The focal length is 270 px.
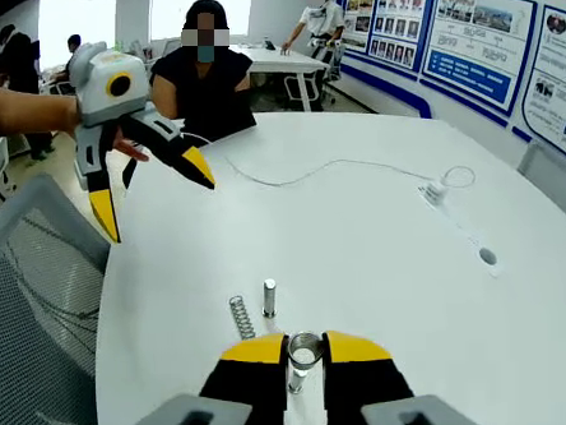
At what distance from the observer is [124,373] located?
0.21m

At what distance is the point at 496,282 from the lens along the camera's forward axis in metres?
0.32

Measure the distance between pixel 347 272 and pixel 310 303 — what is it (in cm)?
7.2

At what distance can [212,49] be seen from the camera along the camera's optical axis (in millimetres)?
849

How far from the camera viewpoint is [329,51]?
2277 millimetres

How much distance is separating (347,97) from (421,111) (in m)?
1.78

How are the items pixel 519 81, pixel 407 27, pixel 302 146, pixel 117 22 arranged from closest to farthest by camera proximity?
1. pixel 302 146
2. pixel 519 81
3. pixel 407 27
4. pixel 117 22

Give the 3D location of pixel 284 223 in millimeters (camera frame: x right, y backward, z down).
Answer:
(3, -414, 18)

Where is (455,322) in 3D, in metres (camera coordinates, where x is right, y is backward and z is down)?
(0.220, -0.275, 0.145)

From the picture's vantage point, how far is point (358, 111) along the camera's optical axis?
3.47 m

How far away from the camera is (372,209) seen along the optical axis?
45.4 centimetres

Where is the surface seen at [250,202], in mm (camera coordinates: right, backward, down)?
(-55, -451, -17)

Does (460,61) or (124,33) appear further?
(124,33)

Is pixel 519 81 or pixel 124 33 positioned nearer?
pixel 519 81

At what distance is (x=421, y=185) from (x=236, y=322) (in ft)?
1.56

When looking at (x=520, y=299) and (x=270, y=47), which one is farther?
(x=270, y=47)

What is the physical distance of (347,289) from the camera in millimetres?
322

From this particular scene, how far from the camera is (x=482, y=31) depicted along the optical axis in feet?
4.68

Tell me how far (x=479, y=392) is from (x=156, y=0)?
16.545 feet

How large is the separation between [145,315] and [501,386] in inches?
17.26

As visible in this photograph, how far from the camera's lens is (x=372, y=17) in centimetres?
284.2

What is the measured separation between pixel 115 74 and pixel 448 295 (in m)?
0.47

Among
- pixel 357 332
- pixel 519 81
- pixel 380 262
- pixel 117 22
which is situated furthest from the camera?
pixel 117 22
